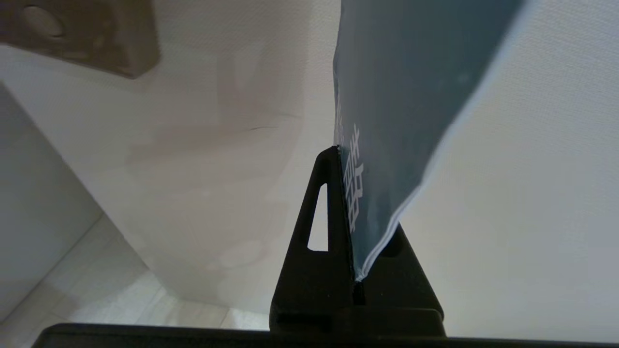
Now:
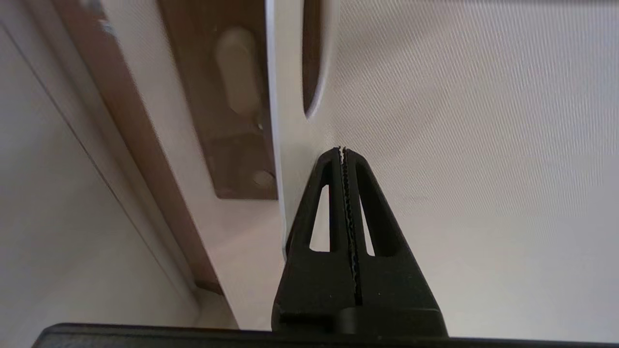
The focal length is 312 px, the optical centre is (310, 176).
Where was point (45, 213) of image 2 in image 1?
out of view
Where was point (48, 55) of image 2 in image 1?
out of view
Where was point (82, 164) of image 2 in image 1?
out of view
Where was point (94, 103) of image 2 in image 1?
out of view
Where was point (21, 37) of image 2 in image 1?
out of view
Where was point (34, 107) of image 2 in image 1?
out of view
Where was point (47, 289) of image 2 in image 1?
out of view
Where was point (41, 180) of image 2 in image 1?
out of view
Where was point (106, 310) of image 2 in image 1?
out of view
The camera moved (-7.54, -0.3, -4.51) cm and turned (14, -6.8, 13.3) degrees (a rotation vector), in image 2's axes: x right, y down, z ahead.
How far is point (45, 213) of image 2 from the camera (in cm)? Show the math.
In image 1: out of view, so can't triangulate
Depth by eye ≈ 46.7 cm
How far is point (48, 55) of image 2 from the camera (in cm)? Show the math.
In image 1: out of view, so can't triangulate
Depth by eye ≈ 41.8 cm
